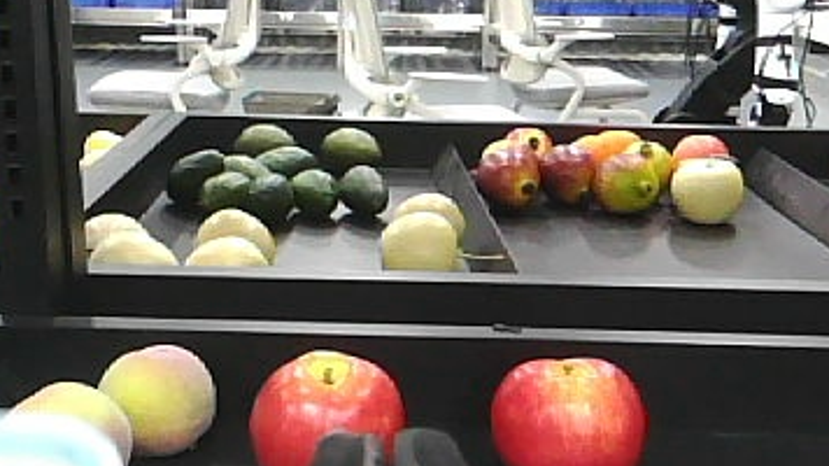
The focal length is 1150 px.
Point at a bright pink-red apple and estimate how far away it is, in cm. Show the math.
Pixel: (567, 415)
Edges: (492, 431), (646, 431)
Apparent size = 646 - 492 = 154 px
Physical size ≈ 9.5 cm
Distance = focal length × physical size / apparent size = 1150 × 9.5 / 154 = 70.9 cm
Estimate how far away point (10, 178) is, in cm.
83.5
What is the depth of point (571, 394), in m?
0.711
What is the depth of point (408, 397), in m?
0.830
